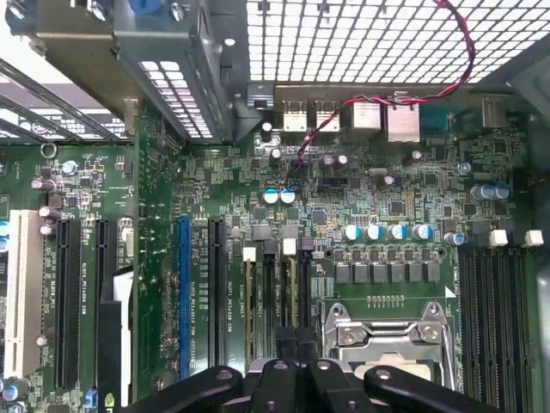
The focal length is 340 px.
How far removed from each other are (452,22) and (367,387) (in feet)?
0.41

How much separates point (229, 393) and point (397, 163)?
155mm

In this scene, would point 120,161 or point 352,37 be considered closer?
point 352,37

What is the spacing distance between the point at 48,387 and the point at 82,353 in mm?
25

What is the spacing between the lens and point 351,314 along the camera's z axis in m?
0.19

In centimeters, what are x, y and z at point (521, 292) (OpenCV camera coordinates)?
(14.3, 4.7, 19.5)

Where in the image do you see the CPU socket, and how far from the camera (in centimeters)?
[391, 345], 18.7 centimeters

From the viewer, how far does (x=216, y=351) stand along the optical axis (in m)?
0.19

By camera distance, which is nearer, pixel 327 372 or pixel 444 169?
pixel 327 372

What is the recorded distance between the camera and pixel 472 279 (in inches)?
7.64

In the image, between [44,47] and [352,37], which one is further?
[352,37]

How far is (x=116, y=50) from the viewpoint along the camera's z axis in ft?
0.31

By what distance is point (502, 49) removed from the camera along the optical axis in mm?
134

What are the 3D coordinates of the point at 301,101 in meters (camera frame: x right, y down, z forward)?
(0.014, -0.057, 0.179)

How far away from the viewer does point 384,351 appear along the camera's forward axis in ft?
0.61

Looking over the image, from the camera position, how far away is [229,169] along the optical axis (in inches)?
7.71

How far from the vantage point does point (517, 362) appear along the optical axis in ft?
0.63

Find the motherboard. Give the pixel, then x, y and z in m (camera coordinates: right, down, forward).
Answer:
[360, 206], at (0.050, -0.002, 0.197)

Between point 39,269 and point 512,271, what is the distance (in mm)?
266
